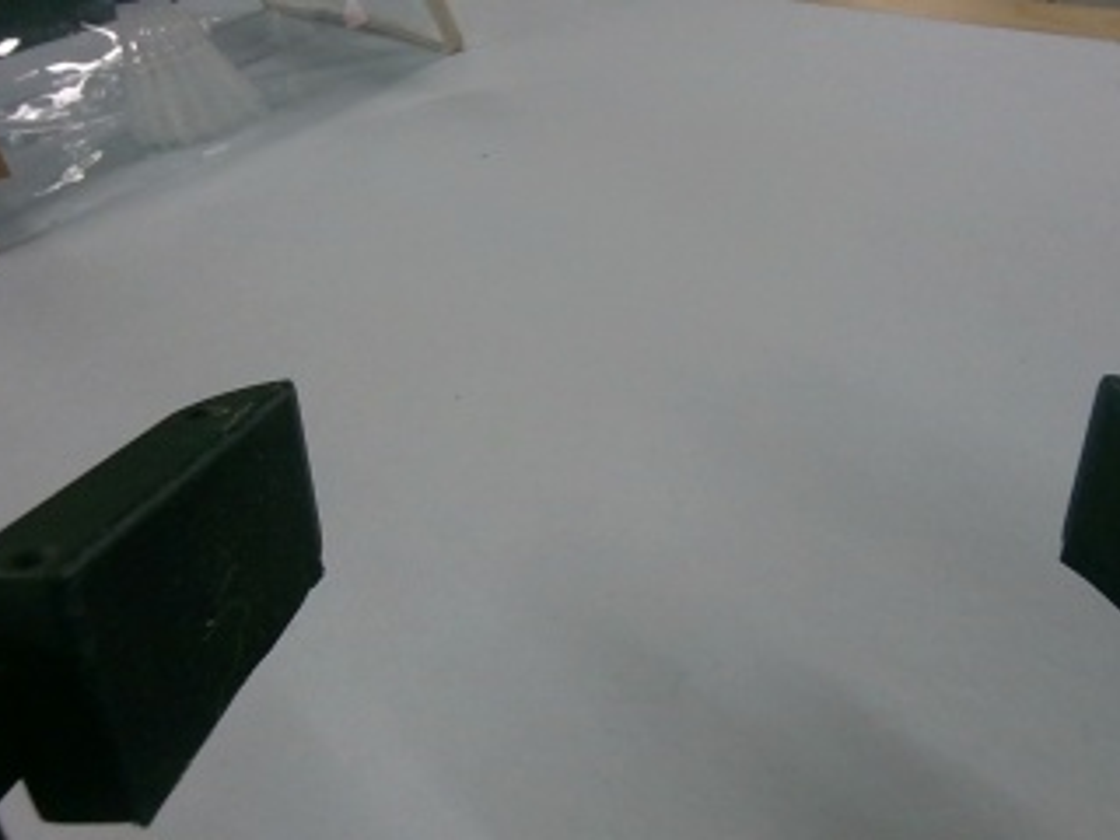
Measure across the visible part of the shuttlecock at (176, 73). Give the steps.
Actual size ≈ 6.1 cm
Opposite edges: (123, 87), (228, 61)
Size in pixels = √((228 − 123)² + (87 − 61)²) = 108 px
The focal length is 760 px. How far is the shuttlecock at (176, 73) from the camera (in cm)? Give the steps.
Depth = focal length × actual size ÷ size in pixels = 760 × 6.1 ÷ 108 = 42.9 cm
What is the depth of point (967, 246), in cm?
22.8
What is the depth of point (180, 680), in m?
0.06
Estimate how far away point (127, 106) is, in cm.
41.0
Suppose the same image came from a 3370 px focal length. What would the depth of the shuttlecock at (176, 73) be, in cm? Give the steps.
Depth = focal length × actual size ÷ size in pixels = 3370 × 6.1 ÷ 108 = 190.3 cm
